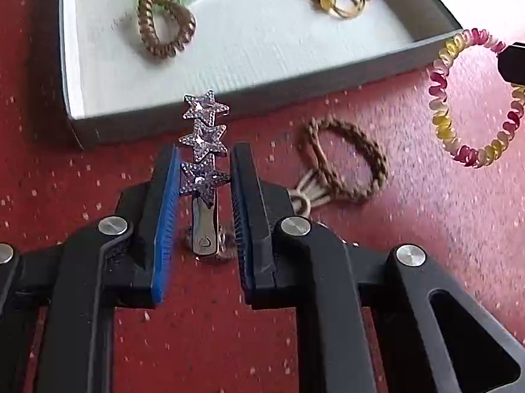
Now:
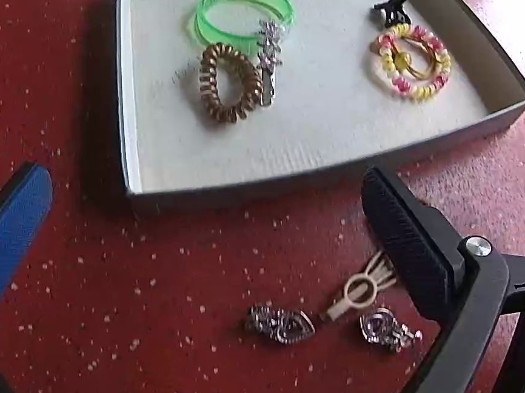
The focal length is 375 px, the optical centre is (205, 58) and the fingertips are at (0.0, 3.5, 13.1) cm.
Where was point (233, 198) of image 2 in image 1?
[169, 121]
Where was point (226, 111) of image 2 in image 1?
[165, 47]
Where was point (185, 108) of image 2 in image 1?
[124, 47]
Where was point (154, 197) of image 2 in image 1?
[94, 122]
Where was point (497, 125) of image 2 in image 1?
[426, 56]
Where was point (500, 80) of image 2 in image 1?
[426, 14]
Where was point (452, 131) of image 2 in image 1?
[377, 57]
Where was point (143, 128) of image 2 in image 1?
[85, 66]
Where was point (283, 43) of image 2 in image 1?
out of view
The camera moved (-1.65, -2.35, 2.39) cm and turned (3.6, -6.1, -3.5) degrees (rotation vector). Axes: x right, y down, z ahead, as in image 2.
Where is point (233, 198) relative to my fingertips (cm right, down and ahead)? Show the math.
In image 1: (169, 121)
Lens distortion: too large to triangulate
Depth by eye ≈ 17.7 cm
Right of the camera ≈ 1.4 cm
Down from the camera ≈ 7.0 cm
From the fingertips = (right, down, depth) - fingertips = (1.4, 7.0, 17.7) - (0.0, 3.5, 13.1) = (1.4, 3.5, 4.6) cm
Between the fingers? no
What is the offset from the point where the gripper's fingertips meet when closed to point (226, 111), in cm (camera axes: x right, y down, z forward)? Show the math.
In image 1: (165, 47)
Lens distortion: small
With the camera's turn undone = (165, 47) rotated by (-3.6, 6.1, 3.5) degrees = (205, 69)
Shift in y = 69 - 111 = -42 px
Pixels from centre = 69 - 58 = 11 px
Depth = (focal length × move down - pixels from centre × move ahead) / shift = (375 × (-2.35) - 11 × 2.39) / (-42) = (-881.25 - 26.29) / (-42) = -907.54 / (-42) = 21.6 cm
Right of the camera = (x - centre x) × depth / focal length = (226 - 205) × 21.6 / 375 = 1.2 cm
Down from the camera = (y - centre y) × depth / focal length = (111 - 58) × 21.6 / 375 = 3.1 cm
From the fingertips = (right, down, depth) - fingertips = (1.2, 3.1, 21.6) - (0.0, 3.5, 13.1) = (1.2, -0.4, 8.5) cm
Between the fingers? no
